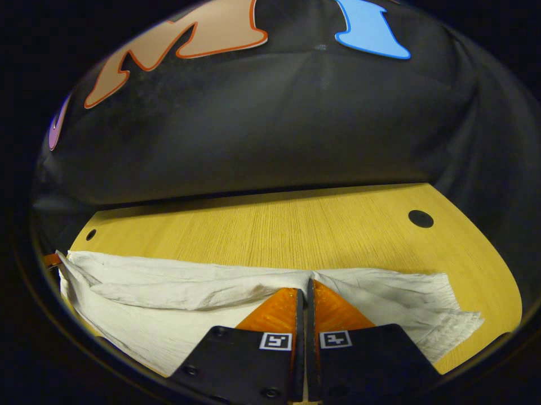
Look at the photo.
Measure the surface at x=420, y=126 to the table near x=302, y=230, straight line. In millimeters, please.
336 millimeters.
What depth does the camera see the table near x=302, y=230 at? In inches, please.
11.0 inches.
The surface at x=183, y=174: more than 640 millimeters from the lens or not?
No.
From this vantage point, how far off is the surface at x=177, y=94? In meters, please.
0.196 meters.
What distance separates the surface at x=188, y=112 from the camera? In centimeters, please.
22.1 centimeters.
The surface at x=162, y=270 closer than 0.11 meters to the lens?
No.
